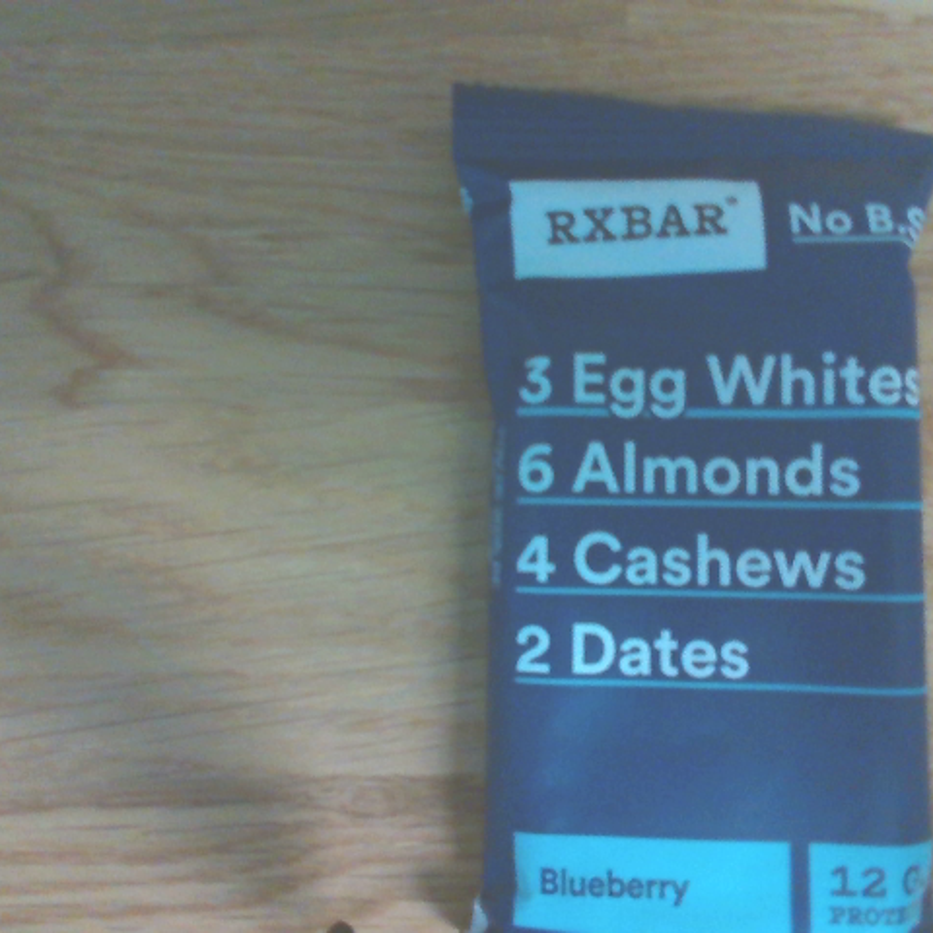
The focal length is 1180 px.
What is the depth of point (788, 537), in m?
0.160
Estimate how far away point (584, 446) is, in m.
0.163
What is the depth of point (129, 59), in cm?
18.0
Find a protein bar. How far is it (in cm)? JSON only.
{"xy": [708, 527], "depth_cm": 16.1}
